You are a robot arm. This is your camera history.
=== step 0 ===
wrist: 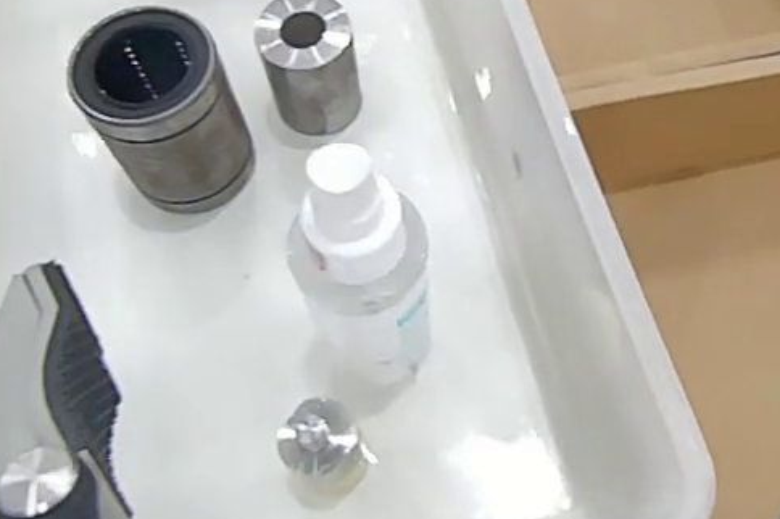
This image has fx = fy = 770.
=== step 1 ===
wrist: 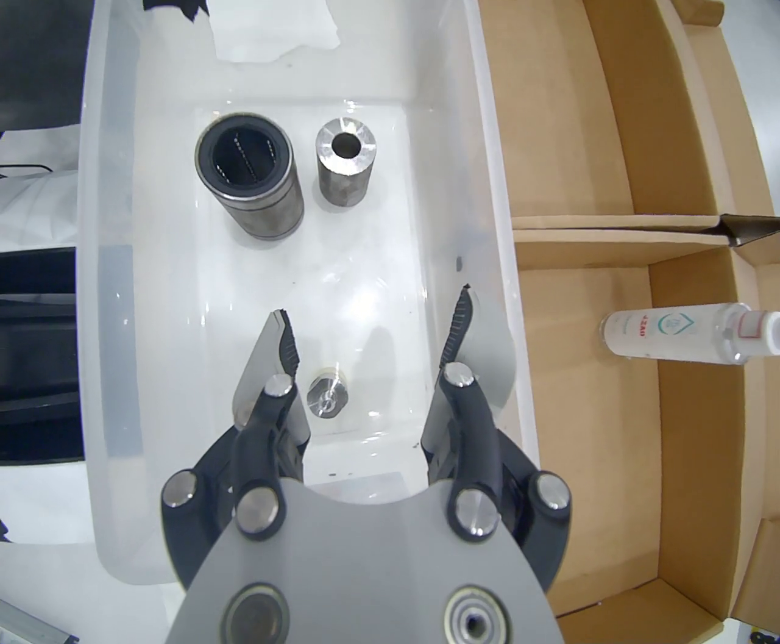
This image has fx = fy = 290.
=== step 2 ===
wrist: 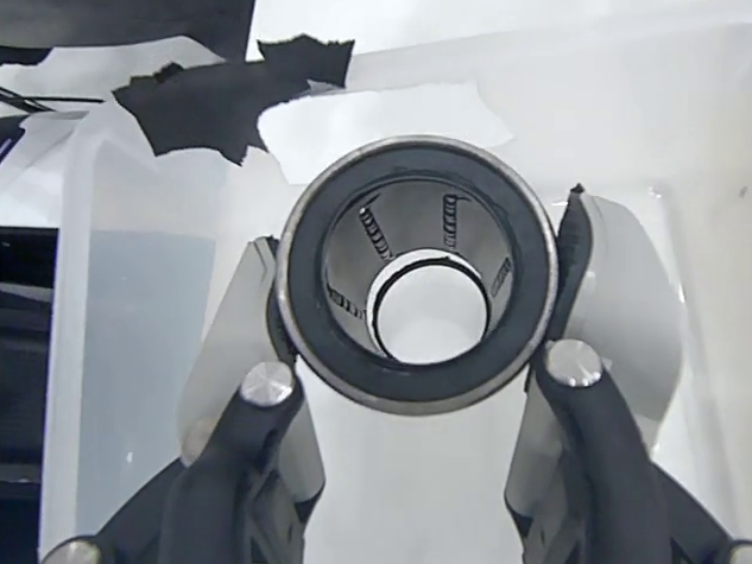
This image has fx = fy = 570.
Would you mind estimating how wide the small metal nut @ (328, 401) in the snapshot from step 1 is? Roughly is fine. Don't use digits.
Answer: thirty millimetres
